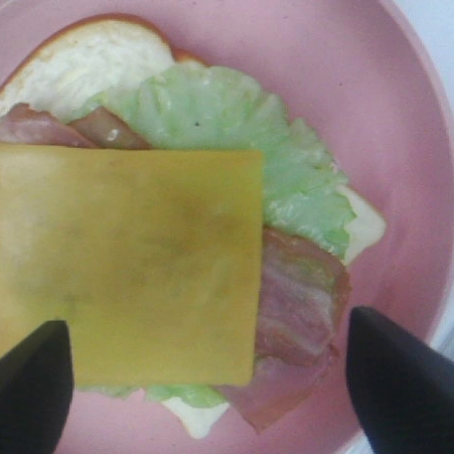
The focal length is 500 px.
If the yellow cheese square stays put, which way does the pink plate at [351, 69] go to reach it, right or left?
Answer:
left
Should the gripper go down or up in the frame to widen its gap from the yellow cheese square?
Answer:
down
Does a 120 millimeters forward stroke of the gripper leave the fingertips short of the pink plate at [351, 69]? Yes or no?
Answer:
no
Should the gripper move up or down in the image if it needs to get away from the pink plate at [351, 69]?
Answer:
down
